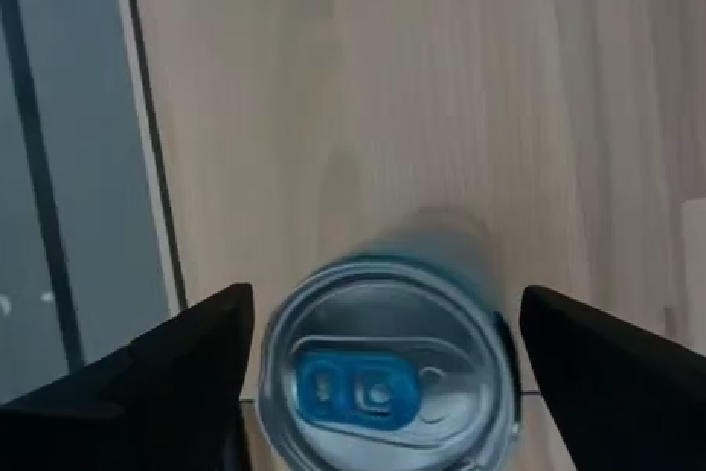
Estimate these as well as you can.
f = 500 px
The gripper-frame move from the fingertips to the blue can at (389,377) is 0.003 m left, 0.001 m down and 0.022 m back.
